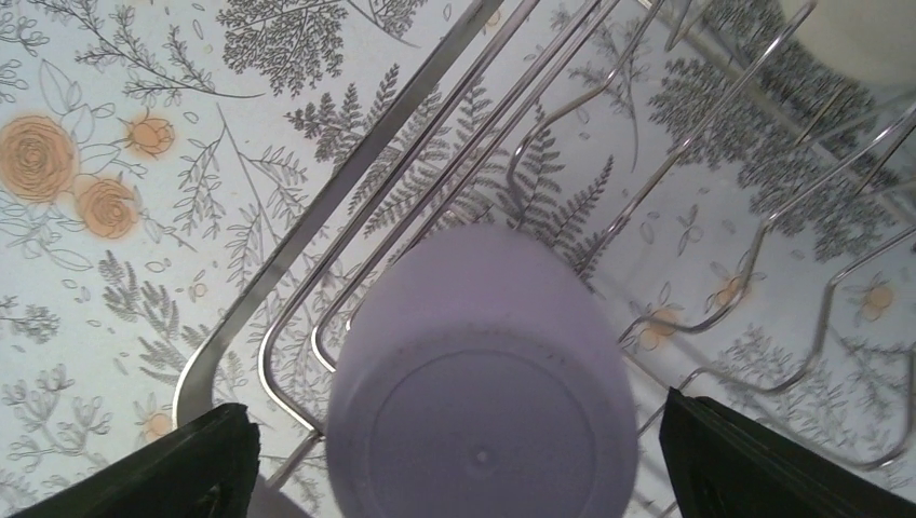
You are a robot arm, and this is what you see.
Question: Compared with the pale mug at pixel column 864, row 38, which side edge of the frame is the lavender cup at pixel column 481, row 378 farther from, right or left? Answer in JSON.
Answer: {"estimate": "right"}

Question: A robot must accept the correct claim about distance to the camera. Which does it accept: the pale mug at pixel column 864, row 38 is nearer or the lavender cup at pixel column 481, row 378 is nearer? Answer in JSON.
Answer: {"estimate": "the lavender cup is nearer"}

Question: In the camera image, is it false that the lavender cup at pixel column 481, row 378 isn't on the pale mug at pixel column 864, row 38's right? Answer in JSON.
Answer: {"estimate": "no"}

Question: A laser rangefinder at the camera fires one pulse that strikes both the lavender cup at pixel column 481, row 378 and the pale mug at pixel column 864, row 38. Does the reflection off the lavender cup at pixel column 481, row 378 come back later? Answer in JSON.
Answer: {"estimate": "no"}

